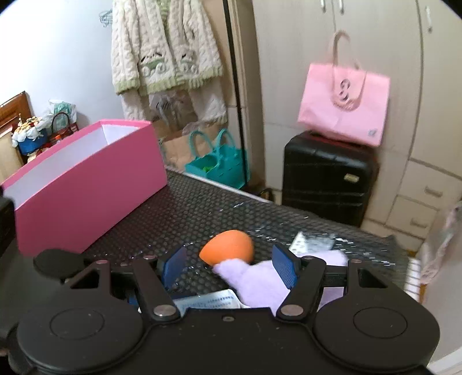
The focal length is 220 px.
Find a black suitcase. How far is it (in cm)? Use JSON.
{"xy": [329, 177], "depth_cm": 68.4}
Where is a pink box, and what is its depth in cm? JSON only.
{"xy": [79, 188], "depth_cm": 22.1}
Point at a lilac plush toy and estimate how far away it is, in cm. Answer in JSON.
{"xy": [259, 285], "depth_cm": 15.3}
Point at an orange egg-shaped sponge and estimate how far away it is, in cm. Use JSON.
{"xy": [230, 244], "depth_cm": 19.5}
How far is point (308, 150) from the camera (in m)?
0.705
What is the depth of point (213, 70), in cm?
93.1
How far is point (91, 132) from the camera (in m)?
0.374
